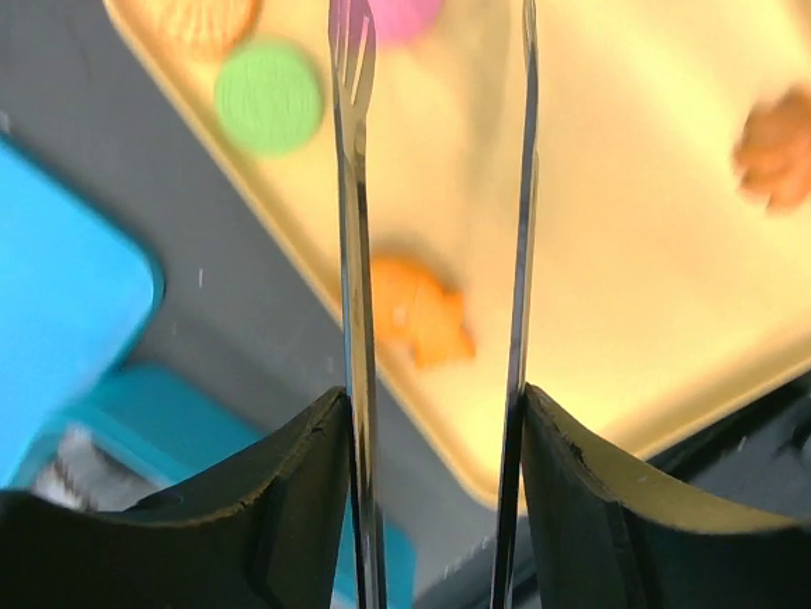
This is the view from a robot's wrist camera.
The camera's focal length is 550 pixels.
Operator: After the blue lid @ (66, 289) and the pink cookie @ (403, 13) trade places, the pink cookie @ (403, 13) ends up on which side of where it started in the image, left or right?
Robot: left
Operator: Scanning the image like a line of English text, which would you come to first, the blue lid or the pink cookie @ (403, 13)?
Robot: the blue lid
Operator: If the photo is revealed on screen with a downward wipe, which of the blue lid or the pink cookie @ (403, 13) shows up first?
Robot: the pink cookie
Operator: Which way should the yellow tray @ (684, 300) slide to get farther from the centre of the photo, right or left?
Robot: right
